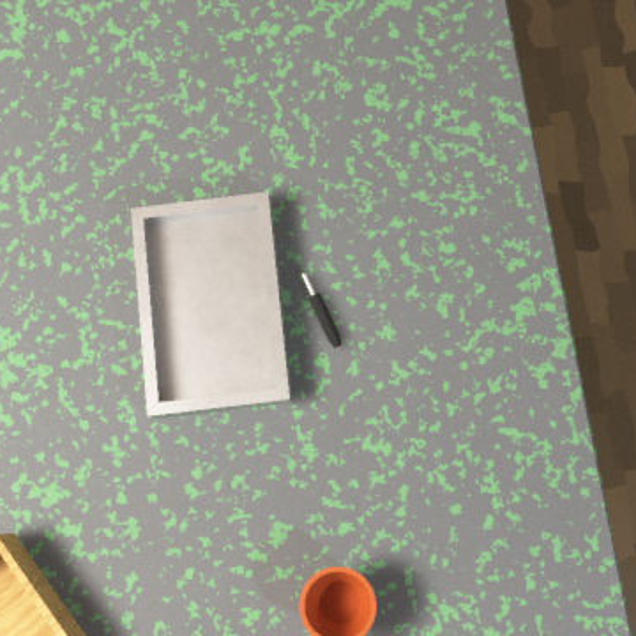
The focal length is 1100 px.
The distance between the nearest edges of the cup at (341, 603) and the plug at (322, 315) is 155 mm.
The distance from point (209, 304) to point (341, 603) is 229 mm.
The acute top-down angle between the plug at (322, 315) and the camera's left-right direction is 65 degrees.
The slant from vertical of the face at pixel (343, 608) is 90 degrees.
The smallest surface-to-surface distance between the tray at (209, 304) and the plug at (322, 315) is 17 mm.
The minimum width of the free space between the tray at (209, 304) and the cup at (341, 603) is 118 mm.
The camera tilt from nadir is 11 degrees.
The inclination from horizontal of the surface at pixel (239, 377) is 0 degrees.
